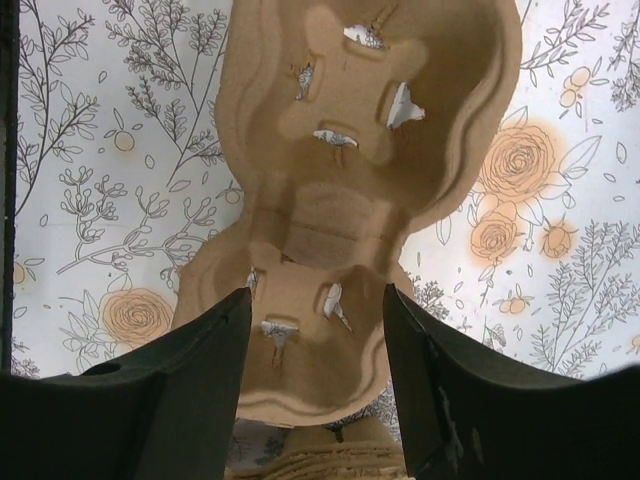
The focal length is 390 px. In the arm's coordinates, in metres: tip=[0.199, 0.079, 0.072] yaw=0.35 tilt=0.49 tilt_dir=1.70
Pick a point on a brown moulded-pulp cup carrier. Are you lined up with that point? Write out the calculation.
Brown moulded-pulp cup carrier: pixel (341, 179)
Where the gripper would land: (311, 270)
Error right in the image ≈ 0.013 m
Error up in the image ≈ 0.037 m
Image right, in the arm's axes = (cos(yaw), sin(yaw)) = (cos(0.35), sin(0.35)) = (0.939, 0.343)
Image up, in the arm's axes = (-sin(yaw), cos(yaw)) = (-0.343, 0.939)
Move = error right × image right + error up × image up = 0.013 × (0.939, 0.343) + 0.037 × (-0.343, 0.939) = (0.000, 0.039) m
Target = tip + move = (0.199, 0.079) + (0.000, 0.039) = (0.199, 0.118) m
Distance to move = √(0.000² + 0.039²) = 0.039 m
Lined up (within 0.02 m)? 0.039 ≥ 0.02, so no
